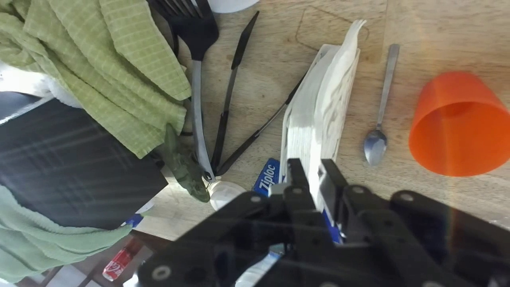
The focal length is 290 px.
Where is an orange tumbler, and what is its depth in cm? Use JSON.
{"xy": [459, 136], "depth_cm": 29.2}
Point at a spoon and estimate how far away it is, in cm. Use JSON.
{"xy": [376, 140], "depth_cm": 35.6}
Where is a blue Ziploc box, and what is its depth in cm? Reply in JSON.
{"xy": [268, 177], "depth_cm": 42.4}
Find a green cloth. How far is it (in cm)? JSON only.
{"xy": [91, 42], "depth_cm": 37.2}
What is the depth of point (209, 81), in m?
0.416
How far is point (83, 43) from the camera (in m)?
0.368
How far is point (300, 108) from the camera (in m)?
0.210
